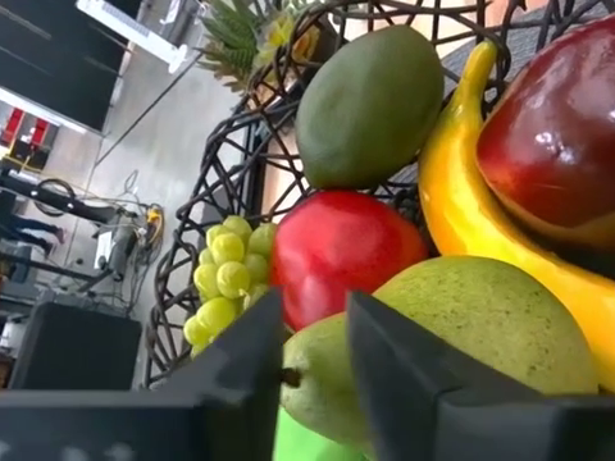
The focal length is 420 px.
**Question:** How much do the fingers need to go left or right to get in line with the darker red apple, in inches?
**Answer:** Around 3.1 inches right.

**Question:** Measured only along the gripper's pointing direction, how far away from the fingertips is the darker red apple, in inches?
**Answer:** The darker red apple is 1.1 inches ahead.

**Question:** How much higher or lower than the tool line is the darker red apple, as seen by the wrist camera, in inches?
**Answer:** The darker red apple is 1.6 inches up.

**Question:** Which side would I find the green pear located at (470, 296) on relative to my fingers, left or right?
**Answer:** The green pear located at (470, 296)? right.

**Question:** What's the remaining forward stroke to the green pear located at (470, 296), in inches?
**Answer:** That'd be 0.3 inches.

